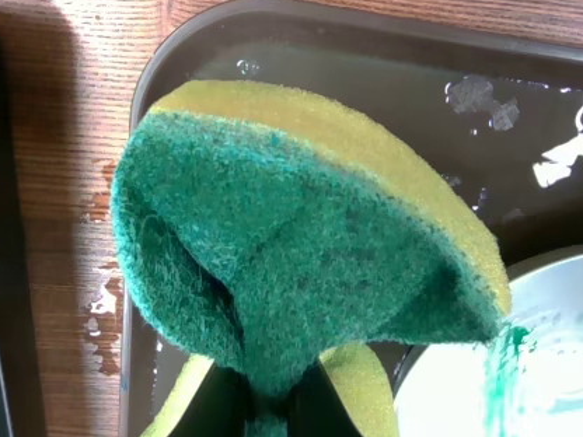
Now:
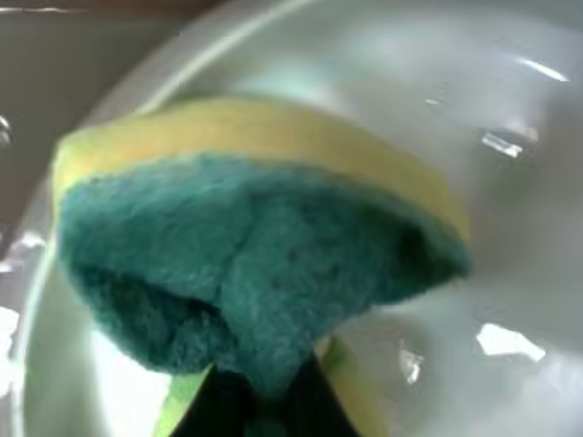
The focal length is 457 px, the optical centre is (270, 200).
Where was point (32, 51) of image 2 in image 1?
[296, 65]
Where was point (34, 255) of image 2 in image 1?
hidden
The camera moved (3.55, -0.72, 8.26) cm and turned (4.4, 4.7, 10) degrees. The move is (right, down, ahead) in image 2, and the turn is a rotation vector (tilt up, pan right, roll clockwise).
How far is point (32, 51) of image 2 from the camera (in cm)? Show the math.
In image 1: (296, 65)
Lens distortion: small
Corrected for the turn = (296, 65) rotated by (-4.4, -4.7, -10) degrees = (238, 103)
Shift in x = 238 - 32 = 206 px
Pixels from centre = 238 - 270 = -32 px
Depth = (focal length * move right - pixels from centre * move ahead) / shift = (457 * 3.55 - (-32) * 8.26) / 206 = (1622.35 - (-264.32)) / 206 = 1886.67 / 206 = 9.2 cm
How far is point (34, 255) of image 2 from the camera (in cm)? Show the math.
In image 1: hidden, so can't triangulate
Depth ≈ 10.0 cm
